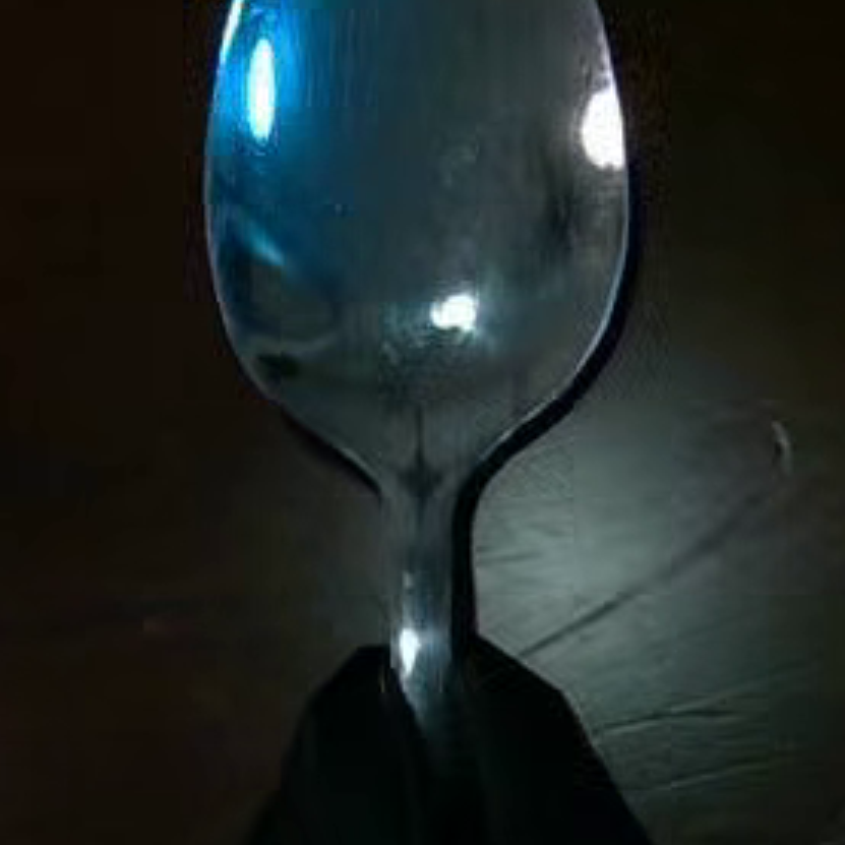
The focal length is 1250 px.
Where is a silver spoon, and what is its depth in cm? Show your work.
Pixel: (419, 132)
Endpoints: (218, 285), (617, 285)
Span in the image = 617 - 218 = 399 px
Actual span ≈ 3.5 cm
Distance from the camera = focal length · actual span / span in the image = 1250 · 3.5 / 399 = 11.0 cm
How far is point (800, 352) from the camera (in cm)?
11.2
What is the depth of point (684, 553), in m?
0.112
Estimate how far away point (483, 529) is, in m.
0.106
